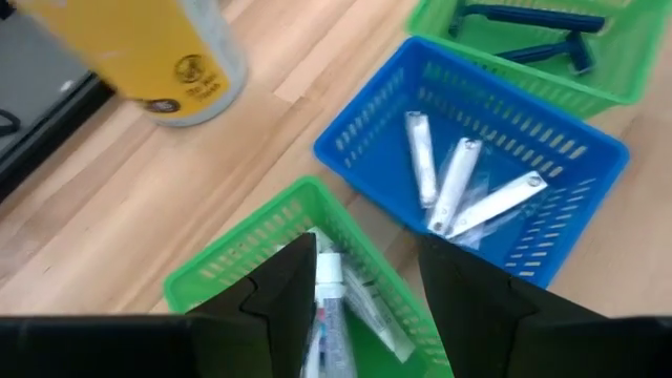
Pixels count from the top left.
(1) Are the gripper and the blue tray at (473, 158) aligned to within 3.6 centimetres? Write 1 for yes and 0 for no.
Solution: 0
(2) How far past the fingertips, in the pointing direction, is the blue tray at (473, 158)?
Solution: approximately 14.6 centimetres
